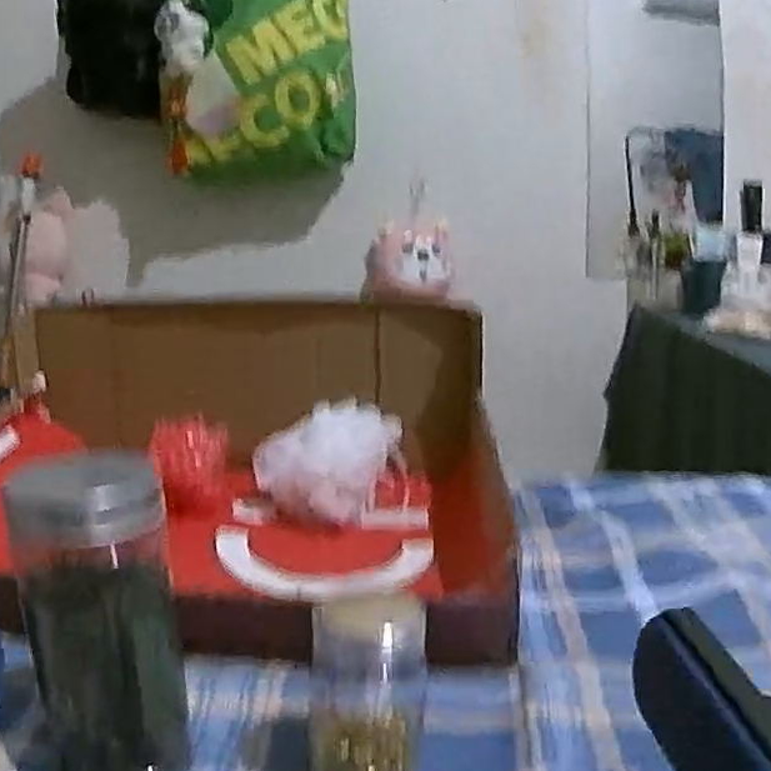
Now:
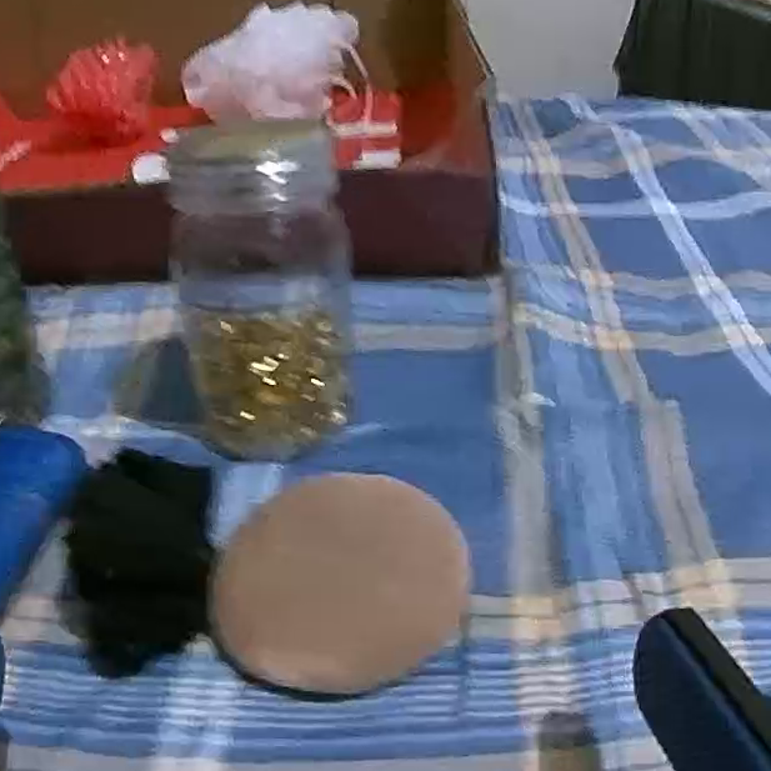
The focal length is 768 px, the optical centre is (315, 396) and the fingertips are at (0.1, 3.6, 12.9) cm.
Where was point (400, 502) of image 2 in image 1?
out of view
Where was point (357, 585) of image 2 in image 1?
out of view
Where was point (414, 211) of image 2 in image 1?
[458, 628]
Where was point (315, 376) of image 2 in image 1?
[399, 759]
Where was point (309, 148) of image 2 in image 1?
[412, 620]
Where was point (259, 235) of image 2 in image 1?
[376, 679]
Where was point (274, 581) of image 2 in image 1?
out of view
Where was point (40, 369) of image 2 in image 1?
[187, 732]
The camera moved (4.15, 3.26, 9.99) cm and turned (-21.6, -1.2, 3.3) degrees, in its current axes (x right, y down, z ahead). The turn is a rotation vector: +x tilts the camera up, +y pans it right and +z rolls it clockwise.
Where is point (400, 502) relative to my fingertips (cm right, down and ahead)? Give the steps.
Same point in image 1: out of view, so can't triangulate
Depth by eye ≈ 16.4 cm
Right of the camera = (x - centre x) · depth / focal length = (400 - 315) · 16.4 / 768 = 1.8 cm
Down from the camera = (y - centre y) · depth / focal length = (502 - 396) · 16.4 / 768 = 2.3 cm
From the fingertips = (right, down, depth) - fingertips = (1.8, 2.3, 16.4) - (0.1, 3.6, 12.9) = (1.7, -1.3, 3.5) cm
Between the fingers? no
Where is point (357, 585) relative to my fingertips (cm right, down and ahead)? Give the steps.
Same point in image 1: out of view, so can't triangulate
Depth by eye ≈ 14.8 cm
Right of the camera = (x - centre x) · depth / focal length = (357 - 315) · 14.8 / 768 = 0.8 cm
Down from the camera = (y - centre y) · depth / focal length = (585 - 396) · 14.8 / 768 = 3.6 cm
From the fingertips = (right, down, depth) - fingertips = (0.8, 3.6, 14.8) - (0.1, 3.6, 12.9) = (0.7, 0.0, 1.9) cm
Between the fingers? no
